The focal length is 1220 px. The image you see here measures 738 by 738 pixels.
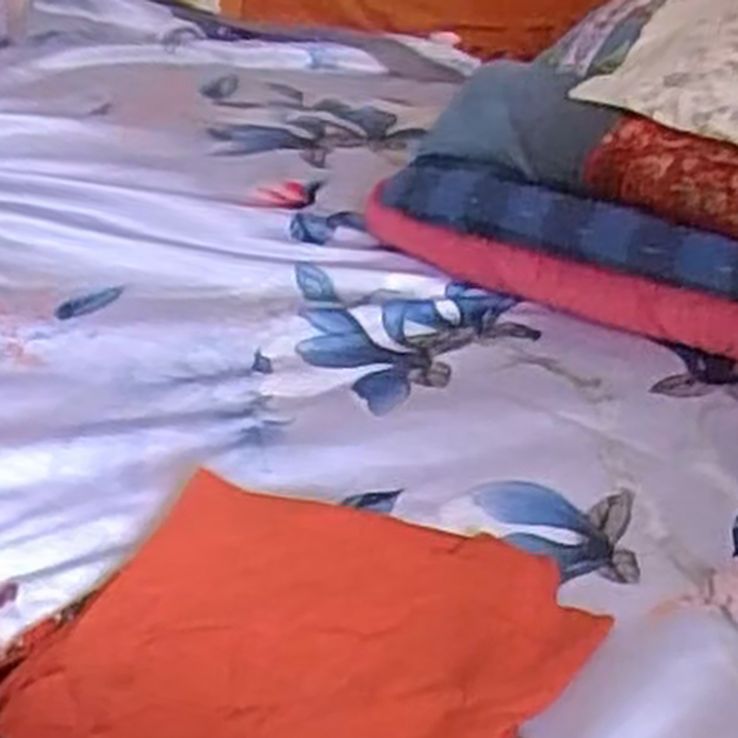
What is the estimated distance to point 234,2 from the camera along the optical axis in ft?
5.31

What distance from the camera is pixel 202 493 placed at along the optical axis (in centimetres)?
74.8

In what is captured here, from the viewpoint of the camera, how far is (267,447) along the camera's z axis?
0.81 metres

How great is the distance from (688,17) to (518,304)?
255 mm

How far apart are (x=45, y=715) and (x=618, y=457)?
358mm

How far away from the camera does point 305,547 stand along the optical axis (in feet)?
2.31

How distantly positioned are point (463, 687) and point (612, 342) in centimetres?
32.7

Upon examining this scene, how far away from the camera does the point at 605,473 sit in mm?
733

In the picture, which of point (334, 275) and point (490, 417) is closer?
point (490, 417)

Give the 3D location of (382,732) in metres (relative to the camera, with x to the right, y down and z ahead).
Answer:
(0.007, 0.173, 0.586)

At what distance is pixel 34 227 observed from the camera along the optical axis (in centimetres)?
111.4

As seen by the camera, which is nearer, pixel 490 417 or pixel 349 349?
pixel 490 417

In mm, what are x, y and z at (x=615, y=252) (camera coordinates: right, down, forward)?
(172, -81, 844)

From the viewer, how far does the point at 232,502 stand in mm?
740

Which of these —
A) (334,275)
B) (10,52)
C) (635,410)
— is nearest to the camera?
(635,410)

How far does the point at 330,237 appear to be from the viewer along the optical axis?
1.05 meters

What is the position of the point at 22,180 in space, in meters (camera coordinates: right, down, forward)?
(-0.330, -0.180, 1.173)

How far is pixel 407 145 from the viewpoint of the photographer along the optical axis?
1135 mm

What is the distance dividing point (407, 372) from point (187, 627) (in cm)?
26.7

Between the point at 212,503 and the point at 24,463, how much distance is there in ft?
0.58

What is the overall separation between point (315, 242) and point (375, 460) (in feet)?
1.05

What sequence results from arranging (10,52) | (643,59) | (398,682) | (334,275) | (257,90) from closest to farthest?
(398,682) → (643,59) → (334,275) → (257,90) → (10,52)
